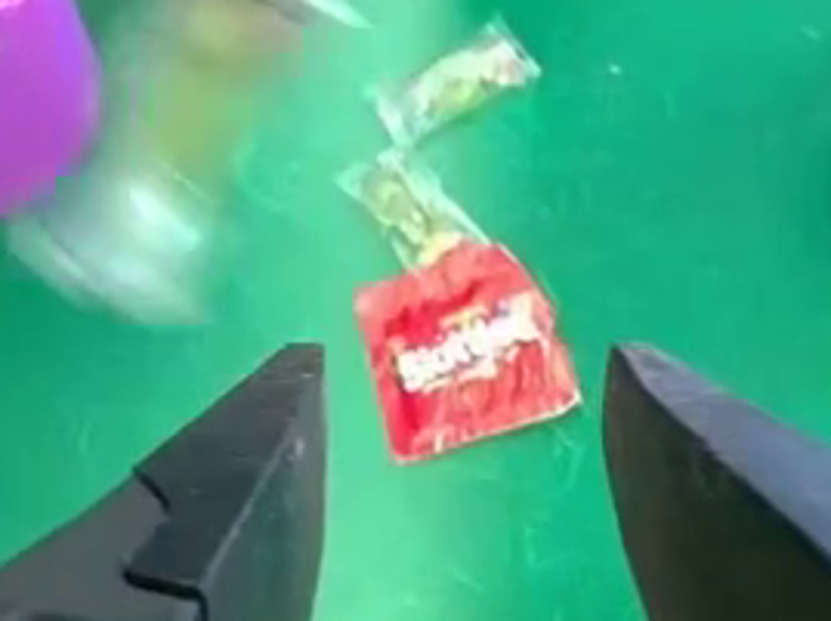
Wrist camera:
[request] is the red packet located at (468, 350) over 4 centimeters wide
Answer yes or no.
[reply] Yes.
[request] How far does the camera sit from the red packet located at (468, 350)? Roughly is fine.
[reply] 41 centimeters.
